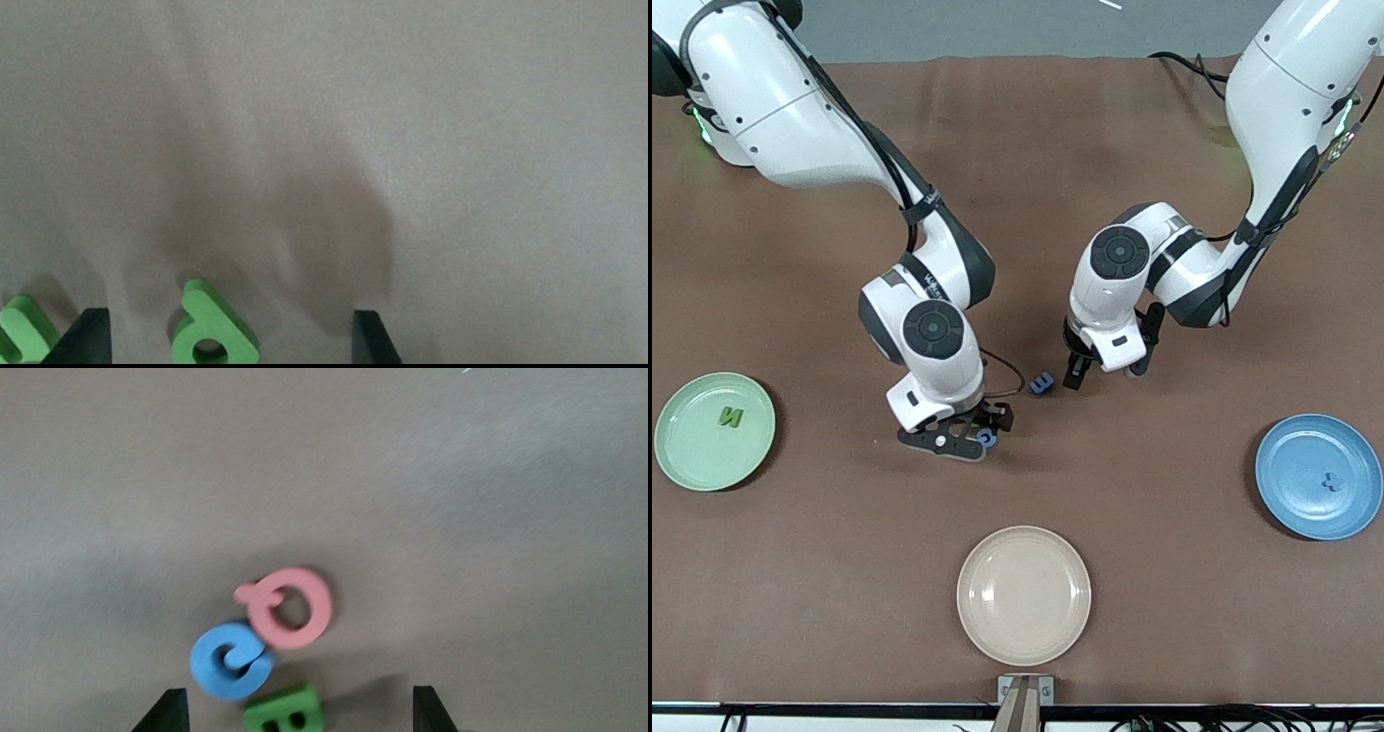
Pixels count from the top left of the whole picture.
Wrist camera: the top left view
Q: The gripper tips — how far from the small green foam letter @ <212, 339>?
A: 7 millimetres.
